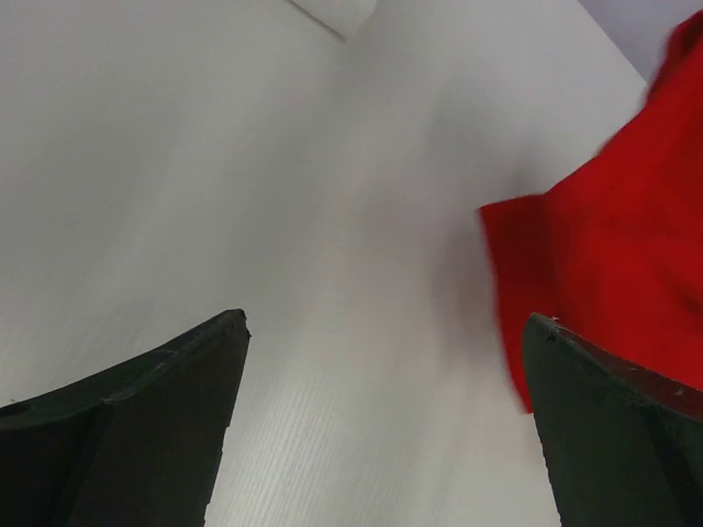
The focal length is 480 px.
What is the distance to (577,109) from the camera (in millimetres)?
517

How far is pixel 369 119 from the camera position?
0.378m

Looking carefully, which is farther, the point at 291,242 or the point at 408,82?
the point at 408,82

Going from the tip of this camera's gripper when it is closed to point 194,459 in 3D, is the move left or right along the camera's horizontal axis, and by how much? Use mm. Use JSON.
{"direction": "left", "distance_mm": 45}

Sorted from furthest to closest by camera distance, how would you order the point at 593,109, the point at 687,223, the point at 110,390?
the point at 593,109, the point at 687,223, the point at 110,390

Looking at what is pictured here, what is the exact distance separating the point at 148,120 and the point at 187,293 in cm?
11.0

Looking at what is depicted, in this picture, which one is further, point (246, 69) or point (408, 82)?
point (408, 82)

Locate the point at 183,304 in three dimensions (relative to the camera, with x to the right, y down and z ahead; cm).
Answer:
(-10.3, 2.5, 29.8)

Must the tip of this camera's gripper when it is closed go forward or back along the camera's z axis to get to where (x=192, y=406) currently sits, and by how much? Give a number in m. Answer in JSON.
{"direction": "back", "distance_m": 0.037}

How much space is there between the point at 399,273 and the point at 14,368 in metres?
0.250

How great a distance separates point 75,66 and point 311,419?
26.4cm

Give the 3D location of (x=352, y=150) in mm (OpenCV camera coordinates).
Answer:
(1, -87, 368)

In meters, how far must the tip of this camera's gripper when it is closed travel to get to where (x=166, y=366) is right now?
0.067

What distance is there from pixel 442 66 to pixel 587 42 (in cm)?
24.4

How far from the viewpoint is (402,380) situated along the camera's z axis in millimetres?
369

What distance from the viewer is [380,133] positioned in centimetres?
38.2

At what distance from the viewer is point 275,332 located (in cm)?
32.5

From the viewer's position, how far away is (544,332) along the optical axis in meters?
0.125

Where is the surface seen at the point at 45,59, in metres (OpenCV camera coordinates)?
(-0.173, -0.115, 0.276)

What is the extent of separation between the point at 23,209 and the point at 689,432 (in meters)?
0.305

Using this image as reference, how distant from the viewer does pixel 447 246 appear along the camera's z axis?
40.4cm

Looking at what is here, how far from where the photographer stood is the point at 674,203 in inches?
9.82

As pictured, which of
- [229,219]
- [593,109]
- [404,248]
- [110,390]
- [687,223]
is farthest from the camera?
[593,109]

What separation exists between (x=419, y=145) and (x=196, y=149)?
0.183 m

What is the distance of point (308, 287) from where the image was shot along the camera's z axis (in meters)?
0.339

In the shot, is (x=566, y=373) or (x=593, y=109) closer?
(x=566, y=373)

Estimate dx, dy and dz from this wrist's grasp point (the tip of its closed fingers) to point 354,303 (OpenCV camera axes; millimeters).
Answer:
(-6, 11, 207)
